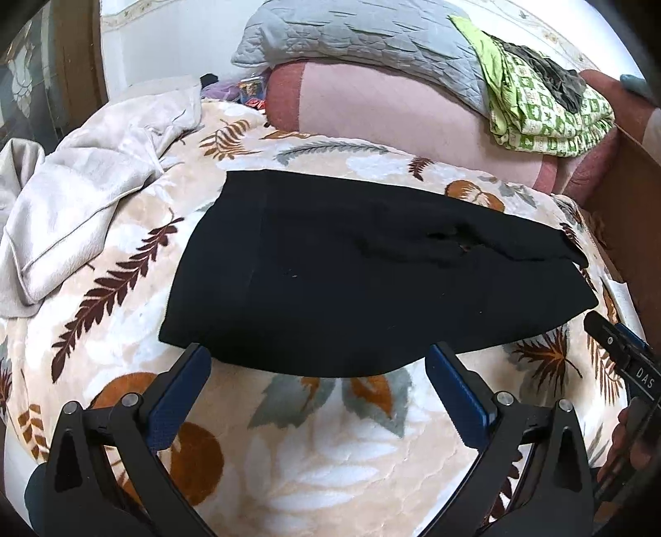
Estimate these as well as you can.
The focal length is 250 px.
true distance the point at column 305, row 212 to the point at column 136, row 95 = 658 millimetres.
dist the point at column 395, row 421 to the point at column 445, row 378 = 91 millimetres.
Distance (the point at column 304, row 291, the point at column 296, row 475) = 143 millimetres.
